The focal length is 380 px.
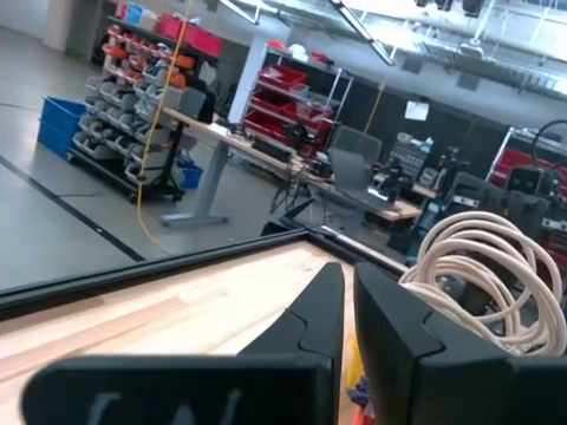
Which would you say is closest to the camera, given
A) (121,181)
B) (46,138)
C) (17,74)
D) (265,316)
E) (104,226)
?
(265,316)

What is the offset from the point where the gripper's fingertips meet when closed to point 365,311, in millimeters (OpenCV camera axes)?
(0, 3, -22)

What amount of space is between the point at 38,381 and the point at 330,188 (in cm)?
209.7

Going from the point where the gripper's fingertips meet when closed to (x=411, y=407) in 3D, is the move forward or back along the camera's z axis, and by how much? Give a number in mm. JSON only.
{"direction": "back", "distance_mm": 47}

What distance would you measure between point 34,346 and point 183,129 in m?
2.979

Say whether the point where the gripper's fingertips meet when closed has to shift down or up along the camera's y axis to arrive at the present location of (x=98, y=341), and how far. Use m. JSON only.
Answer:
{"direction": "down", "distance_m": 0.098}

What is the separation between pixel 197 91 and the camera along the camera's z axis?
9.149 ft

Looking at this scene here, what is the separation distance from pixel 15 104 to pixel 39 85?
1.062 m

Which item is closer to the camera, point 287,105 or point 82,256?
point 82,256

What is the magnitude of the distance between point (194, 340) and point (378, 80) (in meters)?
5.116

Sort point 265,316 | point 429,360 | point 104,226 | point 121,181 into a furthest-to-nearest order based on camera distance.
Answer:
point 121,181
point 104,226
point 265,316
point 429,360

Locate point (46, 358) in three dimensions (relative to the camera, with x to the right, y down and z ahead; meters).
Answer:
(-0.192, 0.119, 0.325)

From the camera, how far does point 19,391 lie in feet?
0.948

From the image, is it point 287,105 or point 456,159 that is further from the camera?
point 456,159

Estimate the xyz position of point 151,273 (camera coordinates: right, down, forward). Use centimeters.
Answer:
(-16.3, 7.6, 48.9)

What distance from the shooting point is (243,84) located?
493.1cm

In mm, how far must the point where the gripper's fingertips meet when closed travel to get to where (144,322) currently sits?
351

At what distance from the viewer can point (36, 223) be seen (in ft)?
7.519

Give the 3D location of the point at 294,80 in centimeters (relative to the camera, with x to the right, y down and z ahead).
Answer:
(10.5, -114.9, 334.8)

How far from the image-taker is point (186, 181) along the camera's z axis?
364.7 cm

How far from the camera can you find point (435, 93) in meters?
4.761

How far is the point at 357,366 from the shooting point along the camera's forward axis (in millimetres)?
417

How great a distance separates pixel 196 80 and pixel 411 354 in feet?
10.139

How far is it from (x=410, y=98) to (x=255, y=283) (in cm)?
471.8

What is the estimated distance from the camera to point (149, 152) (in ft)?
9.943

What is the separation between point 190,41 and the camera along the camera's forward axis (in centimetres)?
280.7

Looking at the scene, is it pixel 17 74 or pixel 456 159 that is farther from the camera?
pixel 17 74
